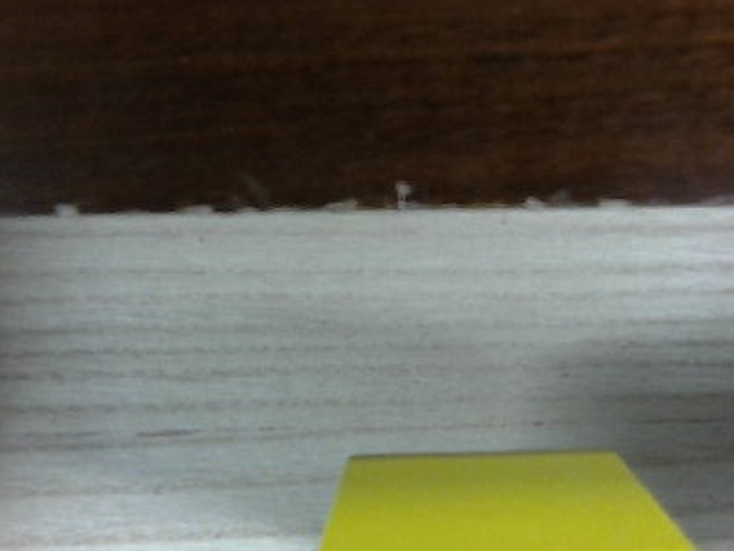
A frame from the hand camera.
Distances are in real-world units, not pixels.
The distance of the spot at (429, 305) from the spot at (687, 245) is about 6.5 cm.
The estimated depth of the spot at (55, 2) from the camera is 11.8 cm.
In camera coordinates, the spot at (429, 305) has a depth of 20.8 cm.
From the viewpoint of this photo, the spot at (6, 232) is 20.9 cm away.
